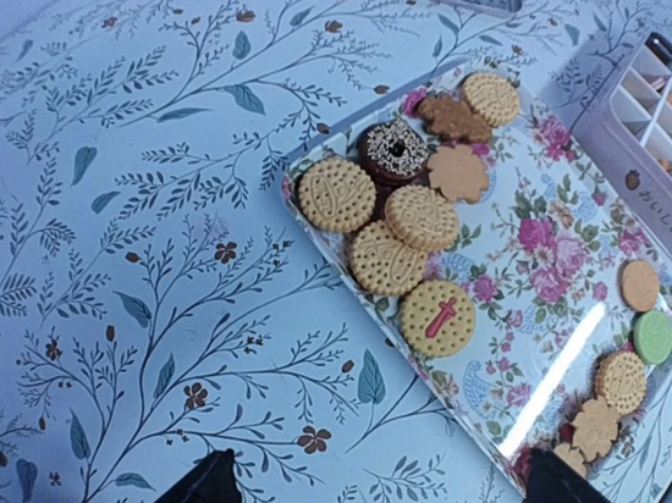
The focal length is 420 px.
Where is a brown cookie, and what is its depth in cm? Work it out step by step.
Location: (451, 119)
Edges: (420, 103), (490, 141)
Span in pixels = √((490 - 420)² + (141 - 103)²) = 80 px
Actual span ≈ 5.7 cm
Distance = focal length · actual span / span in pixels = 420 · 5.7 / 80 = 29.9 cm
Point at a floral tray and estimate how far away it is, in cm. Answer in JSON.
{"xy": [549, 222], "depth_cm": 28.9}
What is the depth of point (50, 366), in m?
0.208
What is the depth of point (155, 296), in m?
0.233
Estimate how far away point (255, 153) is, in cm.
26.5
